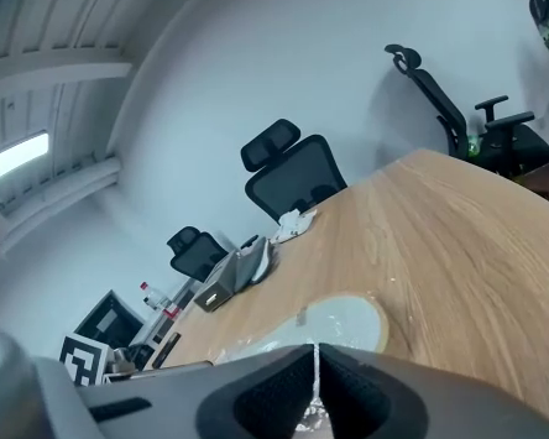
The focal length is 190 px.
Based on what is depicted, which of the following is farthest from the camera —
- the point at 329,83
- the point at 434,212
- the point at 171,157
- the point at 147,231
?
the point at 147,231

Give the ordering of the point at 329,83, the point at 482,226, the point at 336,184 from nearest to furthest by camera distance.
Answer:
1. the point at 482,226
2. the point at 336,184
3. the point at 329,83

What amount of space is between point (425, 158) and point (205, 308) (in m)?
0.777

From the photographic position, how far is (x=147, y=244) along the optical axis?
2573mm

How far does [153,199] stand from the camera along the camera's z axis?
220.5 cm

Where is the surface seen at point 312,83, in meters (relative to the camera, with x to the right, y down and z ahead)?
(0.222, -0.978, 1.213)

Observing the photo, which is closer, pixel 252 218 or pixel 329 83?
pixel 329 83

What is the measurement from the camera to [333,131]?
4.234 feet

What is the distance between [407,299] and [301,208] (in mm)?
916

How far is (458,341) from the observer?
0.257 ft

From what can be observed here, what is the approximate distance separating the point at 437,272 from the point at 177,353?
0.672 meters

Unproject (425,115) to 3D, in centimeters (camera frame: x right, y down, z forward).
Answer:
(97.6, -77.6, 97.7)

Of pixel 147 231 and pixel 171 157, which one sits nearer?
pixel 171 157

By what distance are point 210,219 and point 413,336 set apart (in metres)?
2.084

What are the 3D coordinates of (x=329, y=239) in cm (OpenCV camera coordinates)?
(12.1, 4.2, 40.0)

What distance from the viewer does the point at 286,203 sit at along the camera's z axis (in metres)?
1.072

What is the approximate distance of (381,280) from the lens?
0.195 m

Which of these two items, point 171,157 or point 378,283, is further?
point 171,157

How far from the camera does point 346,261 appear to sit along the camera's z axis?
28.3 cm

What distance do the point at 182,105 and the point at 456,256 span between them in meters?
2.123

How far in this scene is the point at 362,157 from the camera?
4.173 ft

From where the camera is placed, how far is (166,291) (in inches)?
96.00

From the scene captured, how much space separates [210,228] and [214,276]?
158.6cm
